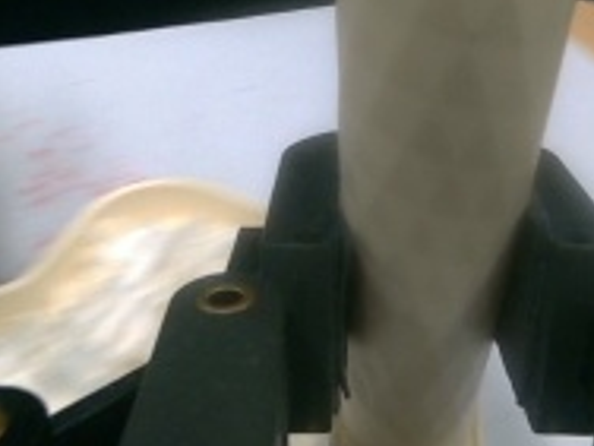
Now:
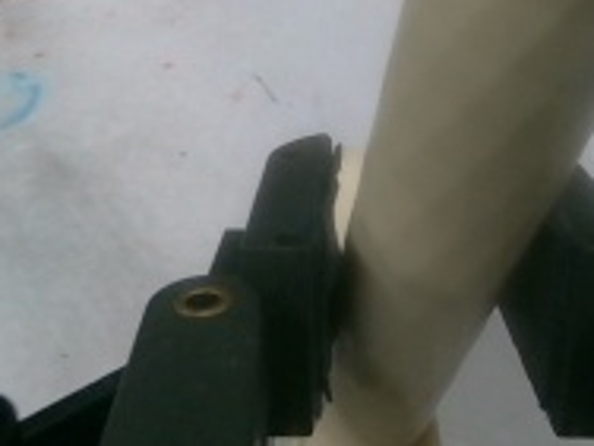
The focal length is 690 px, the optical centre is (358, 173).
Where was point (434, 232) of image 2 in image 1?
moved
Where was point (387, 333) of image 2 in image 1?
on the gripper
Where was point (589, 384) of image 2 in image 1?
on the gripper
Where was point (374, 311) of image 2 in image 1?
on the gripper
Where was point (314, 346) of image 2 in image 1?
on the gripper
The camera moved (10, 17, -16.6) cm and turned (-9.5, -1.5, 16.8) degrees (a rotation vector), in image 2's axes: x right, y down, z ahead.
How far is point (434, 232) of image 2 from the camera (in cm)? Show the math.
In image 1: it moved, so can't triangulate
Depth by eye ≈ 7.8 cm
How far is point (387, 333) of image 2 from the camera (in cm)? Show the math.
In image 1: it moves with the camera, so can't triangulate
Depth by eye ≈ 9.1 cm
